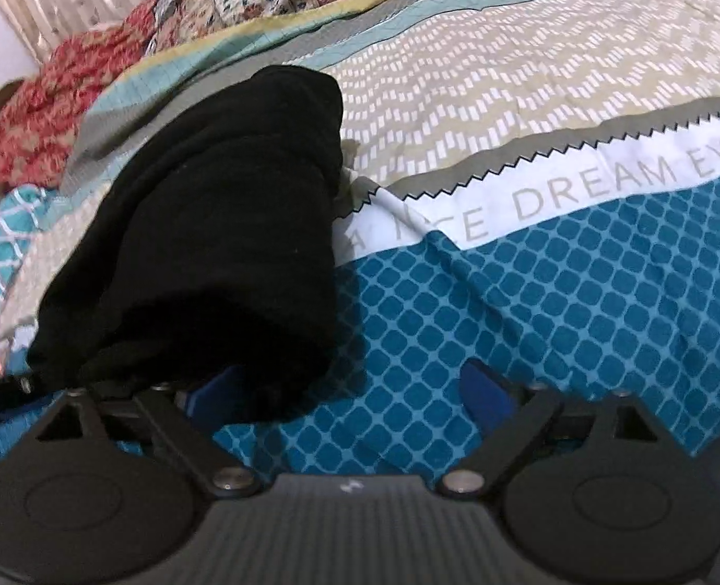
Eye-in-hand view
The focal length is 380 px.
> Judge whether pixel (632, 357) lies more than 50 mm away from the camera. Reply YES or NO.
YES
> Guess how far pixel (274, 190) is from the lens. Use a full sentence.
The depth of pixel (274, 190) is 138 mm.
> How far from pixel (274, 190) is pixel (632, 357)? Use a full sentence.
The distance separating pixel (632, 357) and pixel (274, 190) is roughly 140 mm.
